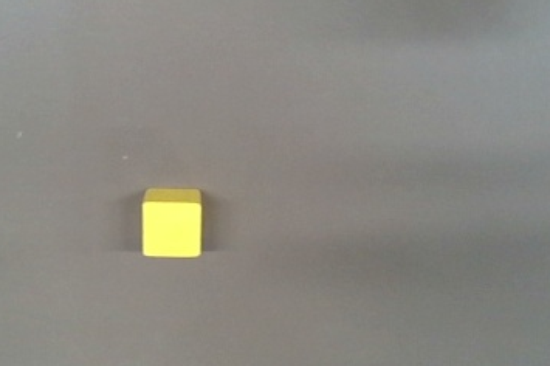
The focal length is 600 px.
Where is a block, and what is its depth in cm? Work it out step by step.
Position in the image: (171, 222)
Edges: (141, 223), (203, 223)
Size in pixels = 203 - 141 = 62 px
Actual size ~ 5.3 cm
Depth = focal length * actual size / size in pixels = 600 * 5.3 / 62 = 51.3 cm
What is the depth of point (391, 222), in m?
0.565
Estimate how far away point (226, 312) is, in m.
0.588
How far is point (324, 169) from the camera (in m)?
0.555
